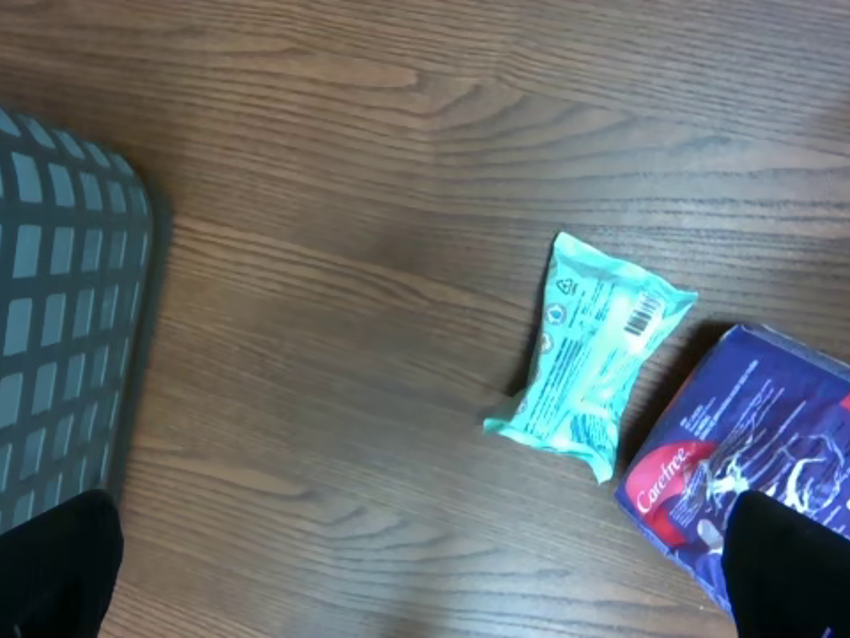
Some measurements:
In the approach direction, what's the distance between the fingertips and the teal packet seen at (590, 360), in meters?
0.216 meters

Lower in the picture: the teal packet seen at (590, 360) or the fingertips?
the fingertips

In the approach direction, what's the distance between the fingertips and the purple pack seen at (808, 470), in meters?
0.125 meters

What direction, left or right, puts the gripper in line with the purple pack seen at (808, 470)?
right

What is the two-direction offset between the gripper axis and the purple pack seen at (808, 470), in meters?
right 0.174 meters and down 0.096 meters

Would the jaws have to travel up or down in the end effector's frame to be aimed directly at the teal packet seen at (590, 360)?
down

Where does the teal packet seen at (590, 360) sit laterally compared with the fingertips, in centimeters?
right 10.3 centimeters

